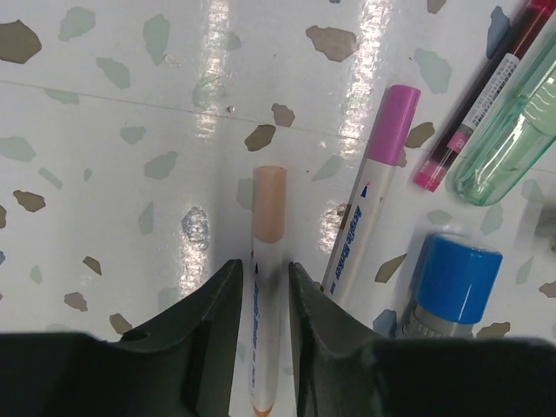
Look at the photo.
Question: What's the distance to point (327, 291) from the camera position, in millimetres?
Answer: 155 millimeters

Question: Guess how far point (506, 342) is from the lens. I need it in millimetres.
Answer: 33 millimeters

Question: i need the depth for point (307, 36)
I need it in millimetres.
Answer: 129 millimeters

